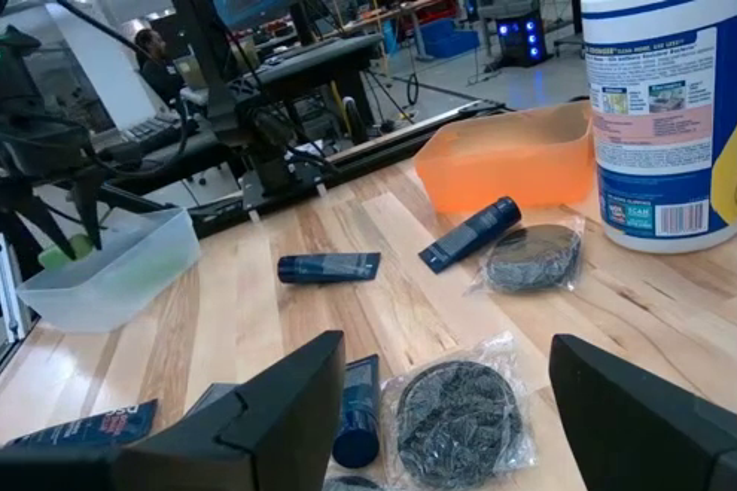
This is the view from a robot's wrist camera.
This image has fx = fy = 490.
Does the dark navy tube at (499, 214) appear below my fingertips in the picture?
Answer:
No.
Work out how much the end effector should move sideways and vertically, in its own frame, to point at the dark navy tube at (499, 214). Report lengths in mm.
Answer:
The sideways and vertical offset from the gripper's axis to the dark navy tube at (499, 214) is 81 mm to the right and 57 mm down.
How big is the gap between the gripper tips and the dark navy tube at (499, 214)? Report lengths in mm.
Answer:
The straight-line distance between the gripper tips and the dark navy tube at (499, 214) is 371 mm.
